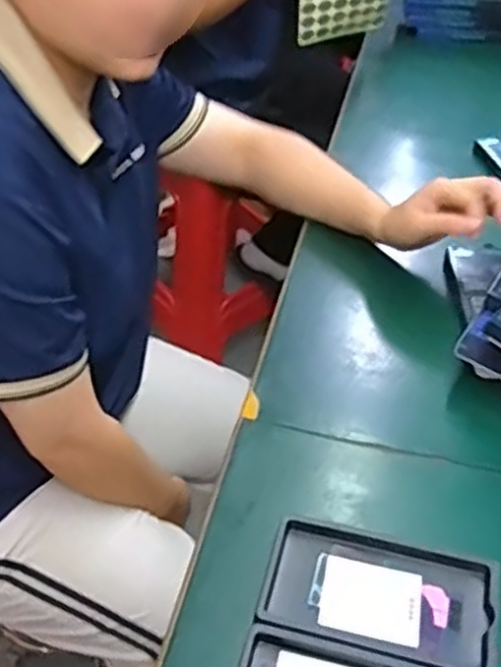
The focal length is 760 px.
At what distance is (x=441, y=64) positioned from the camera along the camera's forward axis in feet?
4.25

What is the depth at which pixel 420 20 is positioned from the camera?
128.5 cm

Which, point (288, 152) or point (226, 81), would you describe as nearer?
point (288, 152)

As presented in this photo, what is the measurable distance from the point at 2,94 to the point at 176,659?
44.4 cm

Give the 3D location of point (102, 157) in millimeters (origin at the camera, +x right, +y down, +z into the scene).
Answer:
(-139, -163, 724)

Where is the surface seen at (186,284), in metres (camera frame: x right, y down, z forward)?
(-0.137, -0.100, 1.619)

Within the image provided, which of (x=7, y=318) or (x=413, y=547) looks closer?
(x=413, y=547)

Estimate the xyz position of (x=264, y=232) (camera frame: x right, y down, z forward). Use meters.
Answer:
(0.027, -0.207, 1.605)

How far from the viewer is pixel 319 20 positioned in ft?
3.68

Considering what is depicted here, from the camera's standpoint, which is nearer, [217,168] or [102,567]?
[102,567]

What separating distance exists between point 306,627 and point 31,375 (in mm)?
326

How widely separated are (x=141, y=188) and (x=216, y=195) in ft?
2.20

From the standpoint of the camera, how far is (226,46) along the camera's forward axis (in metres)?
1.28

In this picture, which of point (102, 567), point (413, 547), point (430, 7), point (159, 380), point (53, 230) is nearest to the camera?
point (413, 547)

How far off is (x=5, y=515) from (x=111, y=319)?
237mm

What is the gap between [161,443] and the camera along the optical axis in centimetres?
97.4

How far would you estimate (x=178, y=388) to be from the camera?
3.210ft

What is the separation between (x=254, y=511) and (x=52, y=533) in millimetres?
306

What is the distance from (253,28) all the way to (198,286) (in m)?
0.53

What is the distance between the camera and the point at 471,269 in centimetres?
82.0

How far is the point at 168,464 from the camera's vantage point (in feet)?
3.19

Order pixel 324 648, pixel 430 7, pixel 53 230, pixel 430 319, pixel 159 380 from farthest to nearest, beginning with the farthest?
pixel 430 7 > pixel 159 380 > pixel 430 319 > pixel 53 230 > pixel 324 648

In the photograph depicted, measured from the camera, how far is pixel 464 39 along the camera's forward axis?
1.28m
